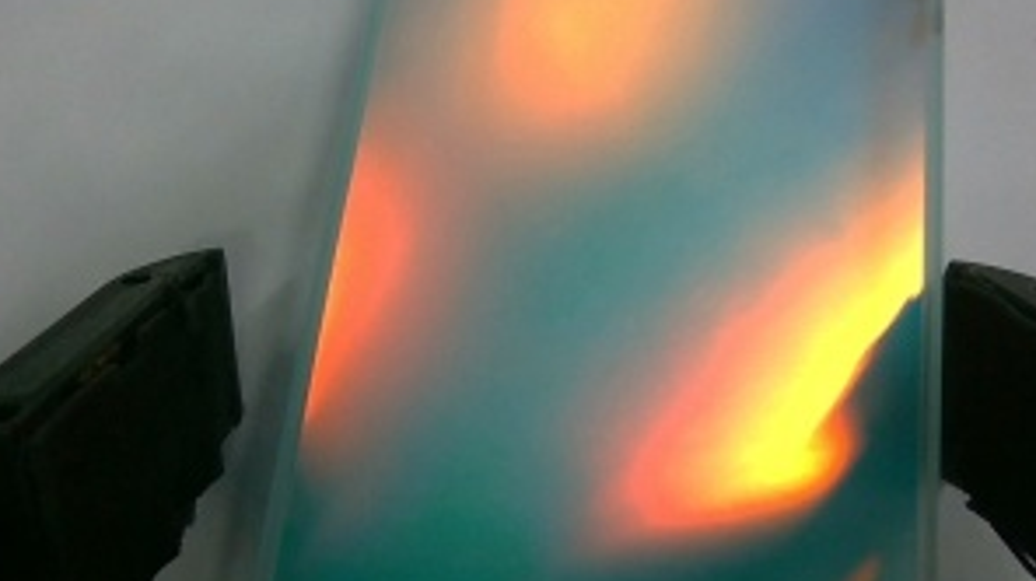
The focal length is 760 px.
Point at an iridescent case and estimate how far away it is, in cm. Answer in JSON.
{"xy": [603, 498], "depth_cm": 8.1}
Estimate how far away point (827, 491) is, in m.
0.08
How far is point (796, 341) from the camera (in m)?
0.10
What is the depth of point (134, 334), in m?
0.07
